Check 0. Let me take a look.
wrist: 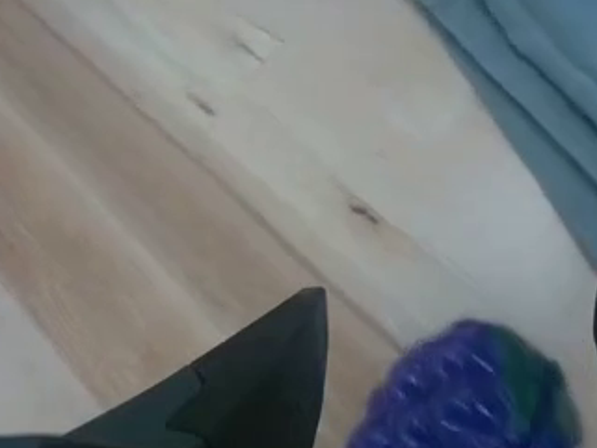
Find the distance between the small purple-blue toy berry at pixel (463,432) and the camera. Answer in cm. 12.9 centimetres
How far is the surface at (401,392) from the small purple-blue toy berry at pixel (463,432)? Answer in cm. 1.9 centimetres
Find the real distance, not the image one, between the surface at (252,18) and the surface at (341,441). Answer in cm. 15.5 centimetres
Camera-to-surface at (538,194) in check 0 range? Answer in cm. 17.9 centimetres
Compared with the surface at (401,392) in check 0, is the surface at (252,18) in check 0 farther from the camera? yes
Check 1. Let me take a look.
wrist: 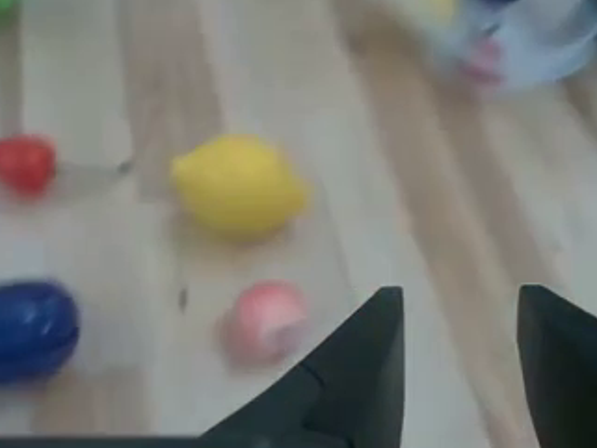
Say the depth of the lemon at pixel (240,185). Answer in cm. 25.9 centimetres
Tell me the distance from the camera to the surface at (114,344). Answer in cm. 24.7 centimetres
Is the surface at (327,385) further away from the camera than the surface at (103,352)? no
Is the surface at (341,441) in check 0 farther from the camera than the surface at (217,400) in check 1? no
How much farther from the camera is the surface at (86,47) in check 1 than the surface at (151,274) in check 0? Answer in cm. 11.0 centimetres
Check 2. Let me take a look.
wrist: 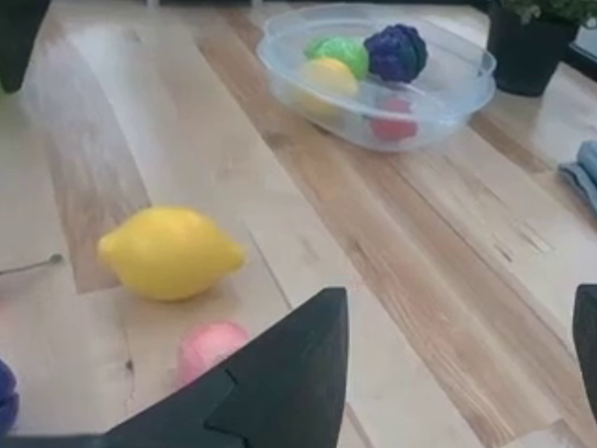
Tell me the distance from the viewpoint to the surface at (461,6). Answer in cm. 76.9 centimetres
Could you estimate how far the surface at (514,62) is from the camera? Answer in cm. 53.7 centimetres
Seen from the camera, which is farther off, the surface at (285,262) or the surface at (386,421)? the surface at (285,262)
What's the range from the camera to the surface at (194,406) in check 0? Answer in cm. 6.7 centimetres
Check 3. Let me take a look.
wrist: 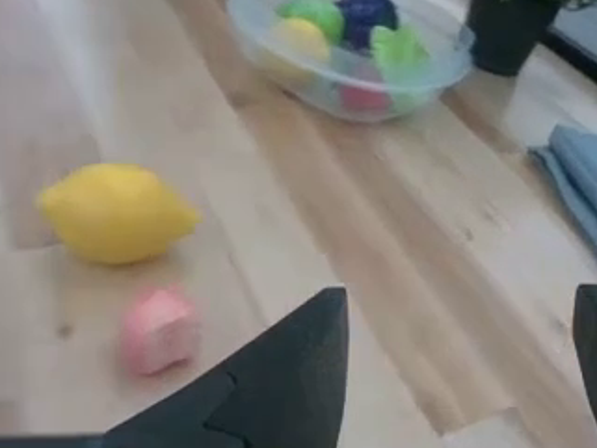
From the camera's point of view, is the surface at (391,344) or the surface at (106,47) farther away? the surface at (106,47)
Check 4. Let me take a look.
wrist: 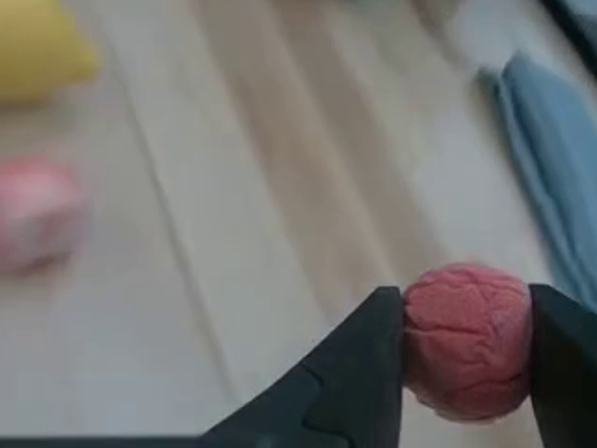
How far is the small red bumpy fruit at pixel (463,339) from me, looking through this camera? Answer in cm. 9.4 centimetres
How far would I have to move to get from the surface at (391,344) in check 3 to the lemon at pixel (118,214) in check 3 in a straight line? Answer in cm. 13.0 centimetres
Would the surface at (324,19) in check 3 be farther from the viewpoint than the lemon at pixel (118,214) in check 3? yes
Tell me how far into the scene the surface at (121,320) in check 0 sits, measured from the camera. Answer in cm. 21.4 centimetres
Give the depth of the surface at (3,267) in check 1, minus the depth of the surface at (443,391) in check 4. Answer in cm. 15.9 centimetres
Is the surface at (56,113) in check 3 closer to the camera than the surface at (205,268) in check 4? no
